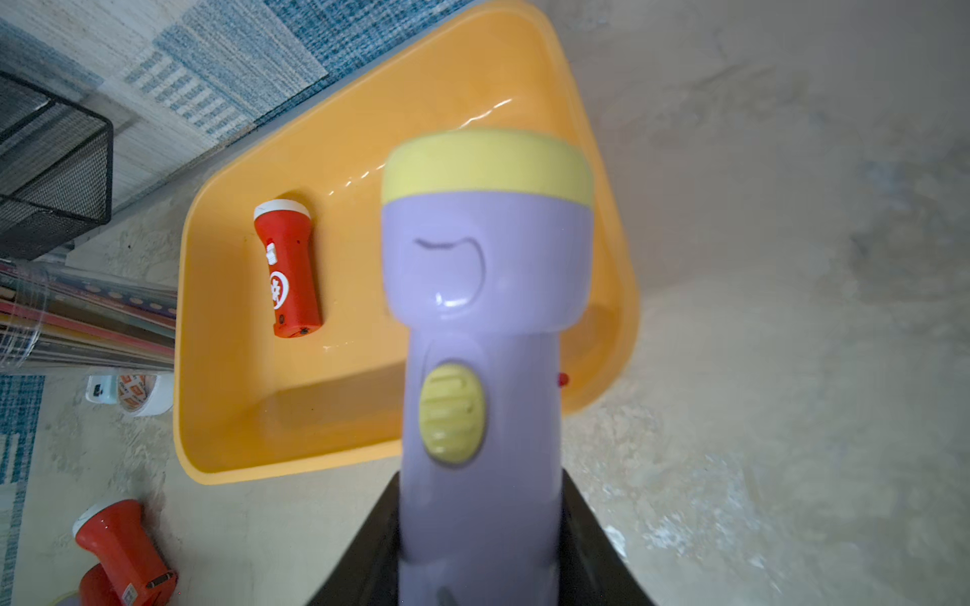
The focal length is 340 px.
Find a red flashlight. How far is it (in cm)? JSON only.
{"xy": [284, 225], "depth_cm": 31.6}
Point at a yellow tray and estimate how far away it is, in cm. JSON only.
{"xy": [284, 407], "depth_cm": 32.2}
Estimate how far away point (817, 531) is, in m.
0.174
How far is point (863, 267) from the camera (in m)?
0.185
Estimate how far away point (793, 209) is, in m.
0.201
